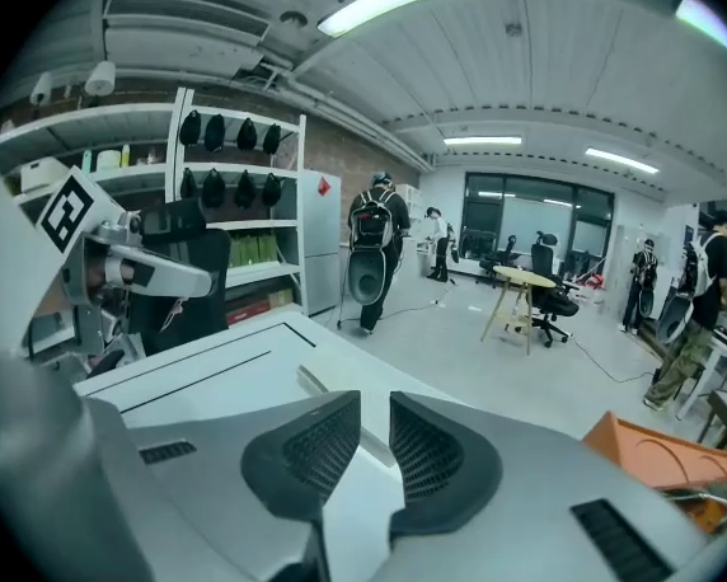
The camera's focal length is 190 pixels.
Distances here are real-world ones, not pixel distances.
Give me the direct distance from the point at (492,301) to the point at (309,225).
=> About 291 cm.
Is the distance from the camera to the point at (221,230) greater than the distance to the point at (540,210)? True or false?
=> False.
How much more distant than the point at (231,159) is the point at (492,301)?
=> About 120 cm.
